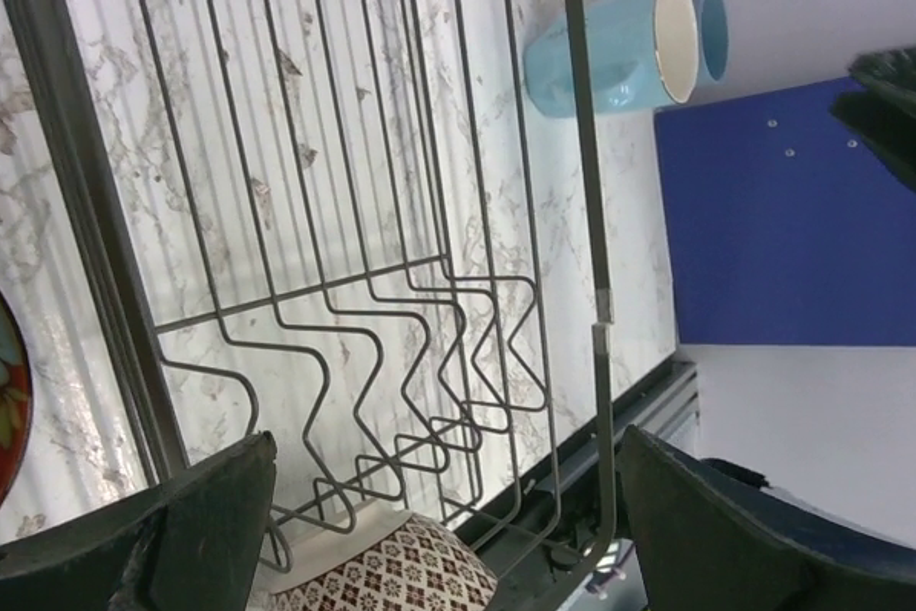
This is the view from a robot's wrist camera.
(1) What lateral offset do the fingertips have to make up to be aligned with the rack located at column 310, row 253?
Solution: Left: 7.6 centimetres.
(2) How far is the light blue mug located at column 644, row 42 displaced sideways from the gripper fingers?
Solution: Right: 12.8 centimetres.
(3) Distance from the jaw tips to the rack along the approach axis?
Solution: 17.8 centimetres.
(4) How far away from the viewer does the light blue mug located at column 644, row 42 sit?
Solution: 39.0 centimetres.
